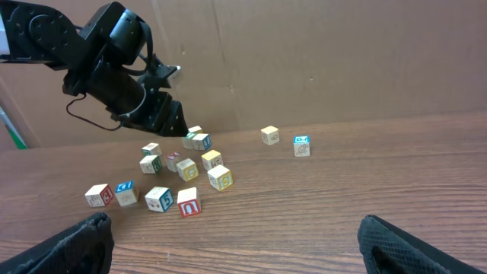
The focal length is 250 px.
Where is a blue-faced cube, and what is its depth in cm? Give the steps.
Pixel: (301, 140)
Opposite edges: (302, 135), (302, 156)
Span in pixels = 156 - 135 = 21 px
True span ≈ 4.0 cm
Depth = focal length · true span / span in pixels = 250 · 4.0 / 21 = 47.6 cm
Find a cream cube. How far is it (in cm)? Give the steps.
Pixel: (221, 177)
Opposite edges: (210, 183), (231, 172)
Span in pixels = √((231 - 210)² + (183 - 172)²) = 24 px
True span ≈ 4.3 cm
Depth = focal length · true span / span in pixels = 250 · 4.3 / 24 = 44.8 cm
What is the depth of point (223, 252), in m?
0.31
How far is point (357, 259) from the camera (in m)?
0.27
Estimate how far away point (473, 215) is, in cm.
29.4
